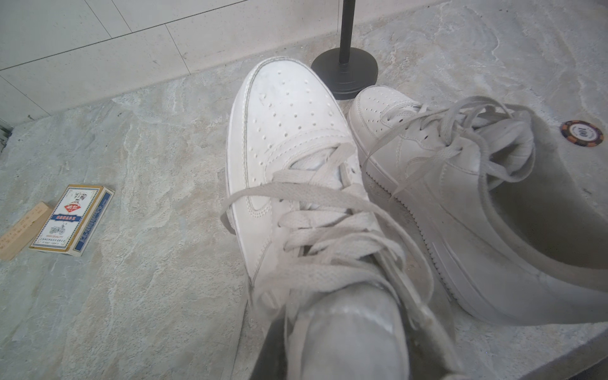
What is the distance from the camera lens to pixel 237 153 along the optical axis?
0.425 feet

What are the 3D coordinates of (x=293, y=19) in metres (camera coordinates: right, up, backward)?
(-0.004, 0.334, -0.421)

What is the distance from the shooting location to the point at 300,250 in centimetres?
9.4

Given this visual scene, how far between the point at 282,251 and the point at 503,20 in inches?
22.10

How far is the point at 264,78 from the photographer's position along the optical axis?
14.4 centimetres

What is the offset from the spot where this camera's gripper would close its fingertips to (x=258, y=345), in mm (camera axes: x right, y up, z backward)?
(-34, -78, -105)

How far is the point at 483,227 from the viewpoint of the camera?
0.466ft

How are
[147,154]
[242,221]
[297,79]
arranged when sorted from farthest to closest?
[147,154] → [297,79] → [242,221]

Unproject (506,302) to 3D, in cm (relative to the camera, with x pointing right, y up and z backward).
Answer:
(15.4, -7.0, -15.4)

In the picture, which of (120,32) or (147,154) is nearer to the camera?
(147,154)

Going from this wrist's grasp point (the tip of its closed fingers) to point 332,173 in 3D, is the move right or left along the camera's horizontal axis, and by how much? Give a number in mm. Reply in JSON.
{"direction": "right", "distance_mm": 20}

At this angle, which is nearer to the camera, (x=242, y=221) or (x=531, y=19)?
(x=242, y=221)

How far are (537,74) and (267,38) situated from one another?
446 millimetres

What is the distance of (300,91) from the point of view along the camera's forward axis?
143mm

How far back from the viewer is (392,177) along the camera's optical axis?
0.730 ft

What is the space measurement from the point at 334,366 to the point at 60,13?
568 mm

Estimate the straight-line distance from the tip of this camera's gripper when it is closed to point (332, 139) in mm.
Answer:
91

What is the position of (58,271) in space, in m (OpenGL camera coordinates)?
(-0.290, -0.082, -0.259)

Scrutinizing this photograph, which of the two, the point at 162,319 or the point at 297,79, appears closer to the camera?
the point at 297,79

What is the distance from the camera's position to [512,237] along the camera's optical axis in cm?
13.4

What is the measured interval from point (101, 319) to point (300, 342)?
275mm

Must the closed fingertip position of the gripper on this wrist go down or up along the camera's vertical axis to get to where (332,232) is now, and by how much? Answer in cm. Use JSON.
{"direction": "up", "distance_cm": 3.7}

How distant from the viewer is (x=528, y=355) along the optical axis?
0.575ft

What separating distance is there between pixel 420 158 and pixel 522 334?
0.546 ft

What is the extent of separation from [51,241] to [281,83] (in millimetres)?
342

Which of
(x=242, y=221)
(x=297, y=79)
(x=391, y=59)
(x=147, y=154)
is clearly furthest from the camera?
(x=391, y=59)

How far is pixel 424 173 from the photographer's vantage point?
0.17 metres
